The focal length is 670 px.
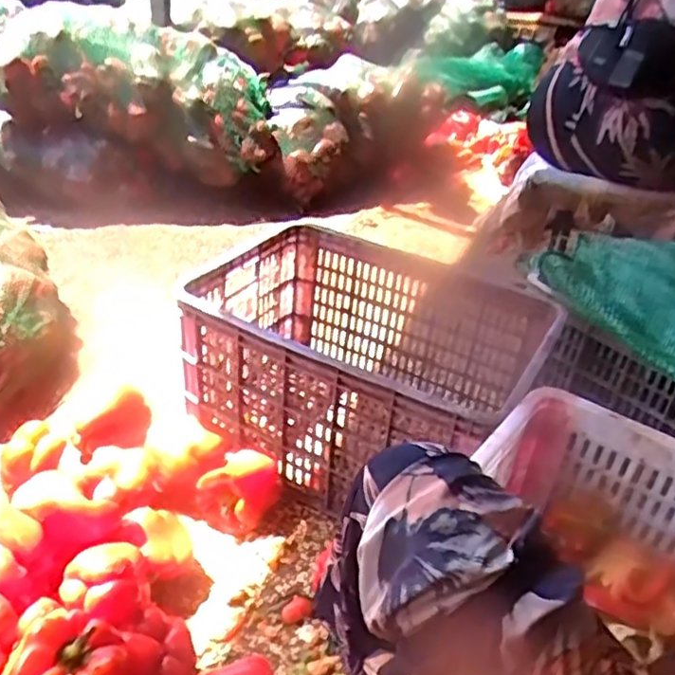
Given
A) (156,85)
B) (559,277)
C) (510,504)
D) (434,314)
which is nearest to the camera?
(510,504)

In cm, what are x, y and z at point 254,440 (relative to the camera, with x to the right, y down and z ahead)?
(-13.0, 16.1, 105.3)

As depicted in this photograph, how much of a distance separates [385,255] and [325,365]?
0.394 m

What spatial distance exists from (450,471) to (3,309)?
0.938 meters

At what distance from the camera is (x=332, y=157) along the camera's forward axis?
215.5 centimetres

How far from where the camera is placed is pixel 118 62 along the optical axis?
1803mm

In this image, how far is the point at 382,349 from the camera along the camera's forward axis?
1299 mm

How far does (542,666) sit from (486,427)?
0.415 meters

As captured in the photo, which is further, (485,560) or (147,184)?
(147,184)

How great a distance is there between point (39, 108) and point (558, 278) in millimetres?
1430

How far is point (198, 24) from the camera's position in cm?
243.1

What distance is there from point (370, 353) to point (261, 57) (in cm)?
171.4

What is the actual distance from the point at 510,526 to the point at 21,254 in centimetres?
117.5

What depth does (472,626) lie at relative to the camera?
0.426 metres

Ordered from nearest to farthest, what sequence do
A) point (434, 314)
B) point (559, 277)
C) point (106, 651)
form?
point (106, 651), point (559, 277), point (434, 314)

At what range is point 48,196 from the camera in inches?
74.42

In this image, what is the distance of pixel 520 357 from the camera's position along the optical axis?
116.8 centimetres

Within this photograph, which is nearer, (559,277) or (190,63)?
(559,277)

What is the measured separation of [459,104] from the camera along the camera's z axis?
230.6 centimetres

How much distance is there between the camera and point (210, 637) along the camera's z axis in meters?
0.847

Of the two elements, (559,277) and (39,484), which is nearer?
(39,484)

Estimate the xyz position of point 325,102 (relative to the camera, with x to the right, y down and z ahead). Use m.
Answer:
(-0.038, -0.759, 2.168)

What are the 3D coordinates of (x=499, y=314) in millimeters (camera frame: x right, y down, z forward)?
(273, -39, 1134)
